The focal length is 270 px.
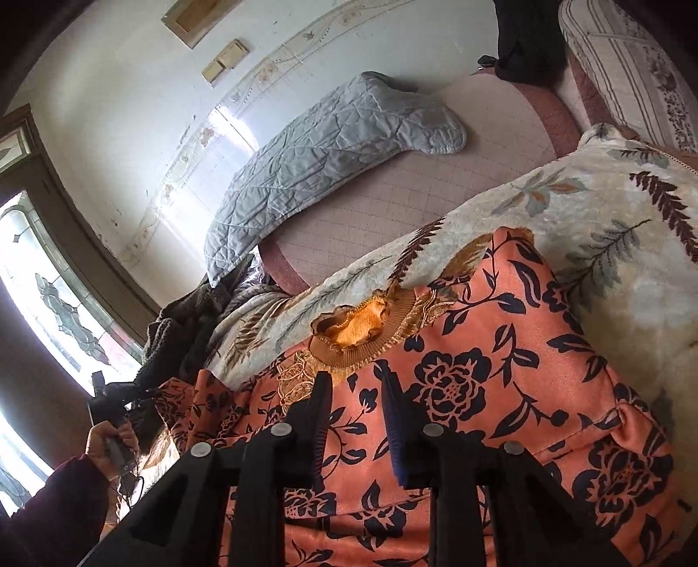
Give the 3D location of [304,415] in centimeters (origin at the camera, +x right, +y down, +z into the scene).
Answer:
(-1.8, 3.9, 9.0)

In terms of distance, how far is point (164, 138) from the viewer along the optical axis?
2.176 feet

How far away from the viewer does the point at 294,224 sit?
0.545 meters

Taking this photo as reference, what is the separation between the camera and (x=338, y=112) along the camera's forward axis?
0.398 meters

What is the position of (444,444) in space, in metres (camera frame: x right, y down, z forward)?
(0.025, 0.038, 0.064)

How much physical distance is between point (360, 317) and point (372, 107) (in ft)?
1.145

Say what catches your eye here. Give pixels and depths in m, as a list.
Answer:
- bare pink quilted mattress (393,210): 0.483 m

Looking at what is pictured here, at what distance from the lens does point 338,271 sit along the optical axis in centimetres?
54.9

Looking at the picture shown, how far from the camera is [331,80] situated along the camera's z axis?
547 mm

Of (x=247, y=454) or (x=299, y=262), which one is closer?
(x=247, y=454)

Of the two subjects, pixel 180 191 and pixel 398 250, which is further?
pixel 180 191

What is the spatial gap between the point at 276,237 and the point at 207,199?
499 mm

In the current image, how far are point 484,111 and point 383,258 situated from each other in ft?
1.161

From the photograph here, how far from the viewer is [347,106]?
389 mm

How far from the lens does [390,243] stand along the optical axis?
0.497 meters

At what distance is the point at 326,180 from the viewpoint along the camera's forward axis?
0.431 m

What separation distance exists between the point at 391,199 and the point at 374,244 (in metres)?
0.099

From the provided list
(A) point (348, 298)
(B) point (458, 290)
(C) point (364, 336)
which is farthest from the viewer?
(A) point (348, 298)
